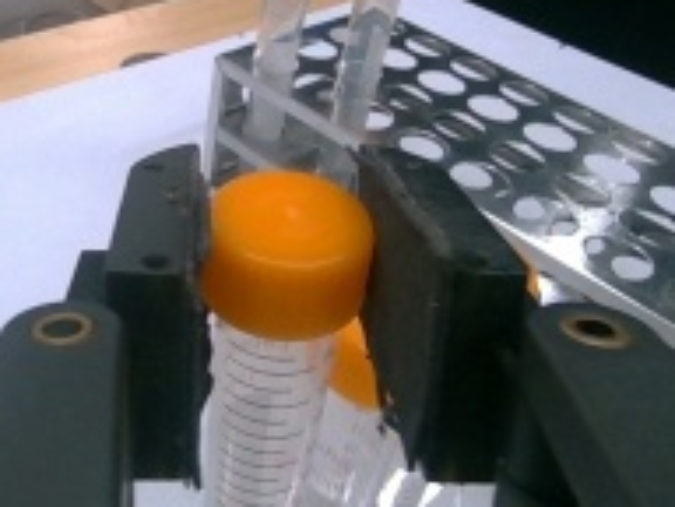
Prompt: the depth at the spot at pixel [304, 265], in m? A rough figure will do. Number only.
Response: 0.09

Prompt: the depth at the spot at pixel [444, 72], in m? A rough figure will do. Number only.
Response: 0.31

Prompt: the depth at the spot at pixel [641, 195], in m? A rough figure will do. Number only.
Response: 0.27

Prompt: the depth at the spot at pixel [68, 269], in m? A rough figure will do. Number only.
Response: 0.29

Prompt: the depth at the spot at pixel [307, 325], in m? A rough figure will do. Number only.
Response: 0.09

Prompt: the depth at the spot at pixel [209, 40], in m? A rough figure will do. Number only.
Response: 0.51

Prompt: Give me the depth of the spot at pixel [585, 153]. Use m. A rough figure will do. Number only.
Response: 0.28

